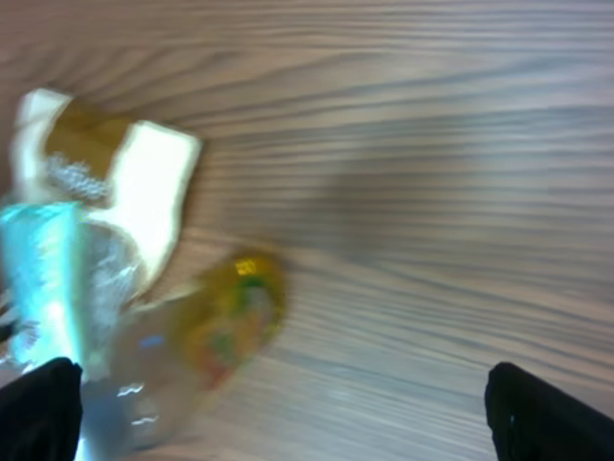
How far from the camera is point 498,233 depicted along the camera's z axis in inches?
9.20

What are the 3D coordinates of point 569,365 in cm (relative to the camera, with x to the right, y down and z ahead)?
(14.4, 7.4, 23.5)

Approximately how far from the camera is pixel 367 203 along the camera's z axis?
0.829ft

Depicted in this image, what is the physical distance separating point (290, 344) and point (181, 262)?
9.7 centimetres

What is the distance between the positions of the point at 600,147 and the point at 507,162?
4.2cm

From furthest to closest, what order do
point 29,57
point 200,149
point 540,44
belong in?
point 29,57 → point 200,149 → point 540,44

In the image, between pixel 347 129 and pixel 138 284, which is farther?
pixel 138 284

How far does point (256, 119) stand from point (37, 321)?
0.203 m

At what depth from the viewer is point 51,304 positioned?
0.842 feet

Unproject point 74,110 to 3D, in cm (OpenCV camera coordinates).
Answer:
(-15.9, -8.3, 28.2)

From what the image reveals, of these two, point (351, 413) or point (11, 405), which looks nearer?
point (11, 405)

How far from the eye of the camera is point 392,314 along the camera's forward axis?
0.853 ft

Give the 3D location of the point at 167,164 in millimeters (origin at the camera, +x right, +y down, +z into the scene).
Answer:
(-85, -40, 254)

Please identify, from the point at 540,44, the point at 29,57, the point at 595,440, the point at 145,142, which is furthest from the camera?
the point at 29,57

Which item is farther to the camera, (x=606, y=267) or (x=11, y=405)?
(x=606, y=267)

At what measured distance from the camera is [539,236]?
22.8 centimetres

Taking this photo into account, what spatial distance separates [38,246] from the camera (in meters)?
0.252

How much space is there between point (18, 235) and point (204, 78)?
155mm

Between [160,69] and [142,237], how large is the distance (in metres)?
0.113

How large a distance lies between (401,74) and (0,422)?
0.229 m

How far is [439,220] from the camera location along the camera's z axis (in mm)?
242

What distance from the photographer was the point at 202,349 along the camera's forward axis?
0.187 m

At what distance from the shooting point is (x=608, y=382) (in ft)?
0.756
